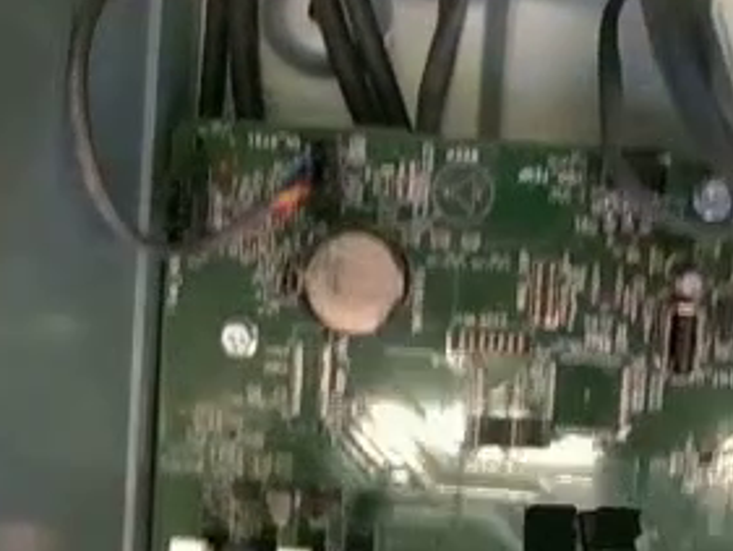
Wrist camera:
What's the range from the camera to the surface at [551, 218], in millimetres?
roughly 207 millimeters
Depth reading at the surface at [676, 218], in millimetres?
roughly 201 millimeters
I'd like to know the distance between the surface at [682, 390] and the surface at [676, 218]. Answer in millimetres.
roughly 36 millimeters
How far back from the lens is the surface at [421, 372], in millimetres?
roughly 216 millimeters
From the camera, how far is the surface at [627, 379], in millimetres?
roughly 210 millimeters
Is the camera more than 100 millimeters away from the surface at [682, 390]? Write 1 for yes and 0 for no.
1
What's the camera depth reading for the surface at [324, 113], in millimetres?
roughly 227 millimeters
